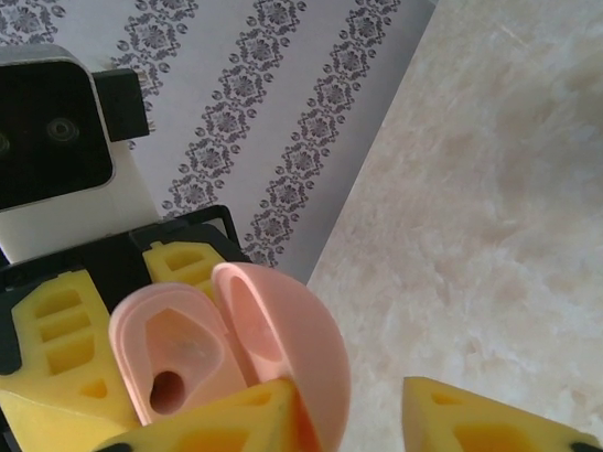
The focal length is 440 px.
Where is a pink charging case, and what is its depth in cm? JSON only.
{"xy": [189, 351], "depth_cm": 9.9}
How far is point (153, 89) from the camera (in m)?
0.610
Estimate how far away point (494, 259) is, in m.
0.359
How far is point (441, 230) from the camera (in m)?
0.437
